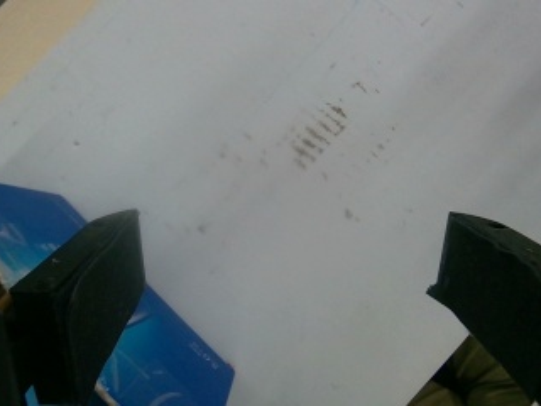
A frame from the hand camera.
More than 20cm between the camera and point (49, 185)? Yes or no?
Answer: yes
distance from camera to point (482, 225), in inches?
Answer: I'd estimate 3.5in.
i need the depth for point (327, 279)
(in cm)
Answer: 35.9cm, roughly.
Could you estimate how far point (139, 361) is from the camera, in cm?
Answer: Approximately 23.2cm.
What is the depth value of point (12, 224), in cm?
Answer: Close to 23.6cm.
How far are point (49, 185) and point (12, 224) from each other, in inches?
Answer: About 5.4in apart.
